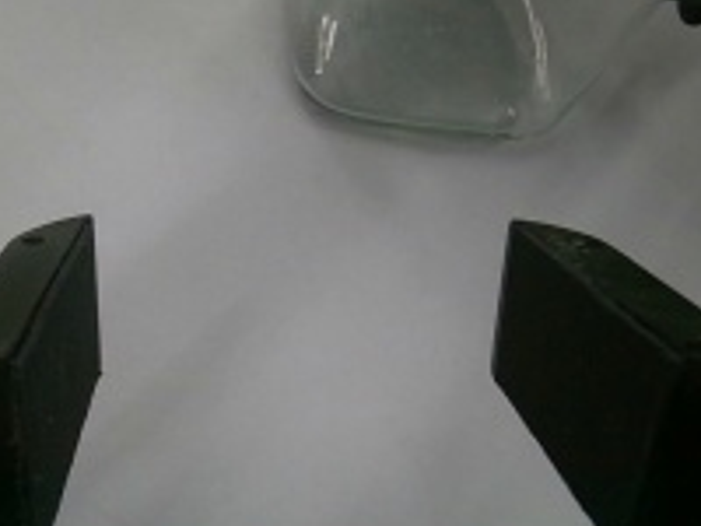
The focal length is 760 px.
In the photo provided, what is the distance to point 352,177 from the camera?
0.19 m

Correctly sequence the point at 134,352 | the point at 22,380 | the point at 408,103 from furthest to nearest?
the point at 408,103
the point at 134,352
the point at 22,380

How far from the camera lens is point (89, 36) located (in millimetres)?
179

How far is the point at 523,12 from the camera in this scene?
237mm

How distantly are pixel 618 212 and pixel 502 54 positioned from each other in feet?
0.18

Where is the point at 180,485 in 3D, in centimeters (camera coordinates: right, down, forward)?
(-3.2, 4.3, 14.2)

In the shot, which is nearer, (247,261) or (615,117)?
(247,261)

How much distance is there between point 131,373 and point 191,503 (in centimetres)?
2.8

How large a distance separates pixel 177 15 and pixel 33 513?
0.15 m

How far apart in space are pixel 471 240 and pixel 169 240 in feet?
0.24

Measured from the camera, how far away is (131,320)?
0.15 m

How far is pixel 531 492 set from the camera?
0.17 m

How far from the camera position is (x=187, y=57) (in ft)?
0.61

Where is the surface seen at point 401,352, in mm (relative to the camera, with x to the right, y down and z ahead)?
(10, 20, 172)

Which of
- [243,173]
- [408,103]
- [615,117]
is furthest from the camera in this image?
[615,117]

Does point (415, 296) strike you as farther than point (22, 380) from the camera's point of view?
Yes

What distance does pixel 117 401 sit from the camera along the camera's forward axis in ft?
0.47

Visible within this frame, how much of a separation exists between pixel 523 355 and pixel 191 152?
9.8cm

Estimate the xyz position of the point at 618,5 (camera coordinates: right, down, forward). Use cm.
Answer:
(8.2, -8.1, 25.4)

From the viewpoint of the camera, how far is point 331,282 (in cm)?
17.4

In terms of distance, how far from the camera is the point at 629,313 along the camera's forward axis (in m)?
0.09

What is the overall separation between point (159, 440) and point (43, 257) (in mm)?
69
